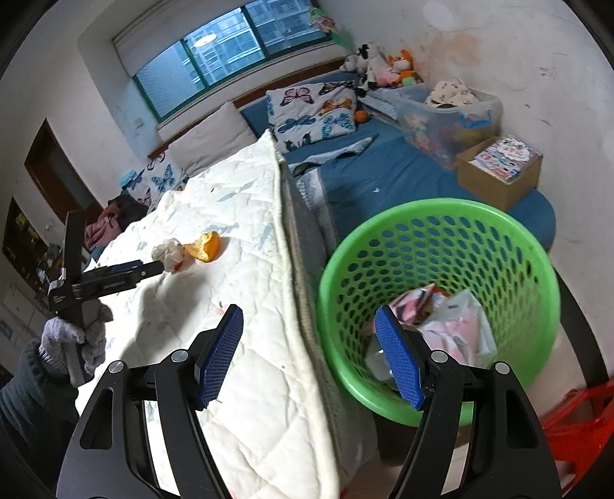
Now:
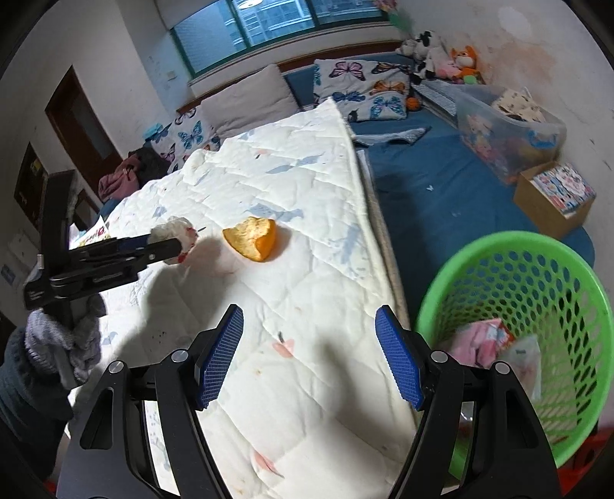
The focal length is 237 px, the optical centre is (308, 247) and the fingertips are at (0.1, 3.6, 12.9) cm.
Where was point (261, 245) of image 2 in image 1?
[207, 249]
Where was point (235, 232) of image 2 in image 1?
[194, 245]
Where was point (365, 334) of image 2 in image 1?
[276, 297]
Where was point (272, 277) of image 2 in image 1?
[216, 269]
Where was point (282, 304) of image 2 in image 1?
[222, 284]
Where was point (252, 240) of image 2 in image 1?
[202, 247]
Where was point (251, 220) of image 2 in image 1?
[204, 236]
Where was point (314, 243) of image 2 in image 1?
[243, 242]
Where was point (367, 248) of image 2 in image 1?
[276, 237]
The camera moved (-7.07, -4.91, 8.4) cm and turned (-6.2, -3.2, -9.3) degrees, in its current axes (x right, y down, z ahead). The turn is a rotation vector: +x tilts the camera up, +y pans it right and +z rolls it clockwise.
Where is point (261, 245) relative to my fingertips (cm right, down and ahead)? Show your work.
Match in image 1: (207, 249)
Lens distortion: small
With the camera's turn undone = (207, 249) rotated by (6.2, 3.2, 9.3) degrees = (225, 208)
Shift in y = 208 - 245 = -37 px
Pixels from centre = 208 - 247 = -39 px
Depth = (focal length * move down - pixels from centre * move ahead) / shift = (237 * (-4.91) - (-39) * 8.4) / (-37) = (-1163.67 - (-327.6)) / (-37) = -836.07 / (-37) = 22.6 cm
Right of the camera = (x - centre x) * depth / focal length = (261 - 308) * 22.6 / 237 = -4.5 cm
Down from the camera = (y - centre y) * depth / focal length = (245 - 247) * 22.6 / 237 = -0.2 cm
From the fingertips = (right, down, depth) - fingertips = (-4.5, -0.2, 22.6) - (0.1, 3.6, 12.9) = (-4.6, -3.8, 9.7) cm
Between the fingers? no
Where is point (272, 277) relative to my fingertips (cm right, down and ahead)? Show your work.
Match in image 1: (216, 269)
Lens distortion: small
With the camera's turn undone = (216, 269) rotated by (6.2, 3.2, 9.3) degrees = (231, 229)
Shift in y = 229 - 277 = -48 px
Pixels from centre = 229 - 247 = -18 px
Depth = (focal length * move down - pixels from centre * move ahead) / shift = (237 * (-4.91) - (-18) * 8.4) / (-48) = (-1163.67 - (-151.2)) / (-48) = -1012.47 / (-48) = 21.1 cm
Right of the camera = (x - centre x) * depth / focal length = (272 - 308) * 21.1 / 237 = -3.2 cm
Down from the camera = (y - centre y) * depth / focal length = (277 - 247) * 21.1 / 237 = 2.7 cm
From the fingertips = (right, down, depth) - fingertips = (-3.2, 2.7, 21.1) - (0.1, 3.6, 12.9) = (-3.3, -0.9, 8.2) cm
Between the fingers? no
